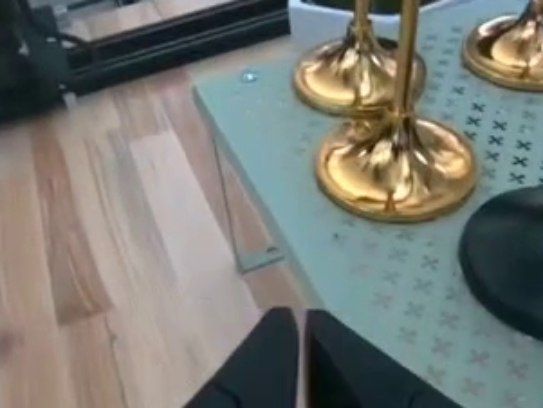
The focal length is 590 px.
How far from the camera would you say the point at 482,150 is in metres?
0.255

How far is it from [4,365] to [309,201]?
0.255m

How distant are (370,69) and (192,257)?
207 mm

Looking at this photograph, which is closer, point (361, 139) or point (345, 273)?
point (345, 273)

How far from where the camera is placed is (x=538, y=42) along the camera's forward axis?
0.934 ft

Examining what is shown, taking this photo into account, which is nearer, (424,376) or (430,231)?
(424,376)

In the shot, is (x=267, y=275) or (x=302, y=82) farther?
(x=267, y=275)

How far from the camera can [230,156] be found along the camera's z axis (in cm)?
27.1

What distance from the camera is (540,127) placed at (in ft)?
0.860

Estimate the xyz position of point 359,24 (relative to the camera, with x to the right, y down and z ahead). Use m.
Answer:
(0.040, -0.083, 0.280)

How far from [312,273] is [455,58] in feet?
0.522

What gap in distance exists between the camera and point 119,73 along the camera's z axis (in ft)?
1.996

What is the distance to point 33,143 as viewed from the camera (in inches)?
21.57

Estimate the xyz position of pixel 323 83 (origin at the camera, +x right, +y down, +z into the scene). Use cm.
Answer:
(2.4, -5.6, 28.5)

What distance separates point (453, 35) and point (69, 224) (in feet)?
1.024

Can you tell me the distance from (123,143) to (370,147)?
1.133ft

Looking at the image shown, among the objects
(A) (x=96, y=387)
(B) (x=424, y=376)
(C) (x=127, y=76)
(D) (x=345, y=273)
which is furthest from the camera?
(C) (x=127, y=76)

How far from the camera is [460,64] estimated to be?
0.996 feet

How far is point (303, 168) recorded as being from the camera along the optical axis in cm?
25.5

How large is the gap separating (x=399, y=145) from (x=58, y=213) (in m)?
0.329

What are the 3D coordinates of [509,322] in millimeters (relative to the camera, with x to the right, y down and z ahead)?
(75, 38, 188)

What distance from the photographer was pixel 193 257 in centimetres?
42.7

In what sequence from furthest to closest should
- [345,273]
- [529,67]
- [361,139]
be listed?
[529,67] → [361,139] → [345,273]
